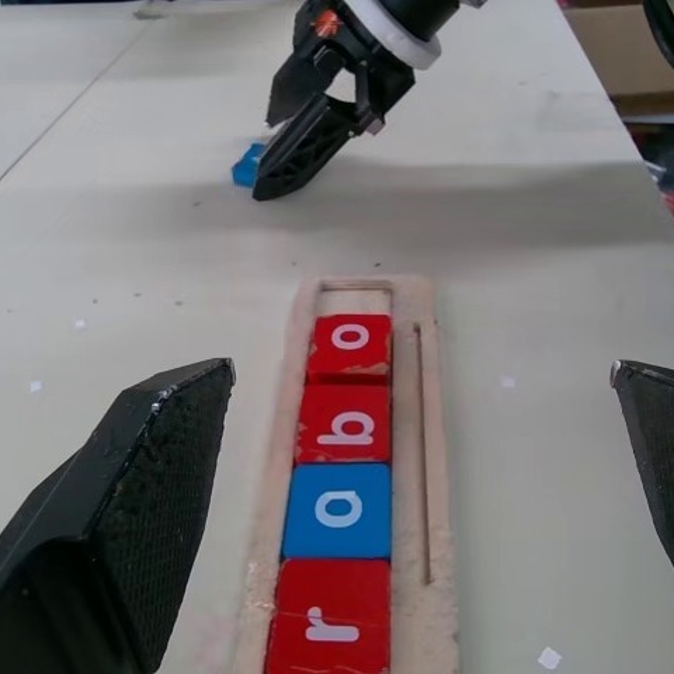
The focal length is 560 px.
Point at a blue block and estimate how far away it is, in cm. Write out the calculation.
Location: (340, 501)
Edges: (288, 511), (391, 511)
Apparent size = 391 - 288 = 103 px
Real size ≈ 3.1 cm
Distance = focal length · real size / apparent size = 560 · 3.1 / 103 = 16.9 cm
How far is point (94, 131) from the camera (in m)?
0.358
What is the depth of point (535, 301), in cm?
23.9
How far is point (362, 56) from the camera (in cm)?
25.5
